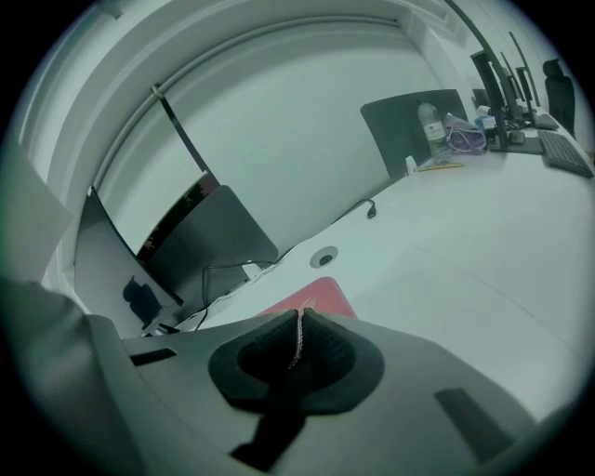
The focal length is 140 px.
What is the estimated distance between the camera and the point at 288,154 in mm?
554

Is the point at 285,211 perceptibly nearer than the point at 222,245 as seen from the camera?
No

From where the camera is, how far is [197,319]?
39.1 cm

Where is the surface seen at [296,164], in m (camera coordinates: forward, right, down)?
(0.571, -0.011, -0.327)

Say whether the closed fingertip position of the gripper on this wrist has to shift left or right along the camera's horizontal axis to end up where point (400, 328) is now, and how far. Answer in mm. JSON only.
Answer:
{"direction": "right", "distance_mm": 113}

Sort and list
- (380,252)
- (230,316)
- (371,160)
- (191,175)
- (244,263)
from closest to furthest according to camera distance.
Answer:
(380,252)
(230,316)
(244,263)
(191,175)
(371,160)

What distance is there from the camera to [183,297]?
0.38m

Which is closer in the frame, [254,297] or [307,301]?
[307,301]

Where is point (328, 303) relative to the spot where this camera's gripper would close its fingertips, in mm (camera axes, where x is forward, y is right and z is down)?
(90, 51, 41)

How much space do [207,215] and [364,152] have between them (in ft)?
2.32

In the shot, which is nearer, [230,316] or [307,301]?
[307,301]

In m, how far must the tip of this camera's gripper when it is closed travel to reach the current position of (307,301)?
0.13

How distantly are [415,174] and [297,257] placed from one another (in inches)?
17.99

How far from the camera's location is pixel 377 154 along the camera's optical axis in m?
0.59

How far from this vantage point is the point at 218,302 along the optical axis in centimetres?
40.4

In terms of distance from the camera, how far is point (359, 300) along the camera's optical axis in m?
0.17

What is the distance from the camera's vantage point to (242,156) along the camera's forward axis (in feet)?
1.74

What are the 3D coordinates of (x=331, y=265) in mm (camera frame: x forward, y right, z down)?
(266, 63, 50)

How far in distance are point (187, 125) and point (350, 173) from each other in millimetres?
796

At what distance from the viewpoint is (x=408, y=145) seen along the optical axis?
335 mm

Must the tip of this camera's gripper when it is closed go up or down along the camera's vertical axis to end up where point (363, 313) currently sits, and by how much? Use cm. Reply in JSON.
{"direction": "down", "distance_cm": 3.8}

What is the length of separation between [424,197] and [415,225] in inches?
4.27

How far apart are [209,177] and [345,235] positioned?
606 millimetres

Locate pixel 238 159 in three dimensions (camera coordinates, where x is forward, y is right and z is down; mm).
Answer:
(533, -257, -343)

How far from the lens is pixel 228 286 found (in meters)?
0.39

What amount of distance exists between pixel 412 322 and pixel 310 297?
151mm

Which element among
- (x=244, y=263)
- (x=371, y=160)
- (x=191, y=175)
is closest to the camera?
(x=244, y=263)
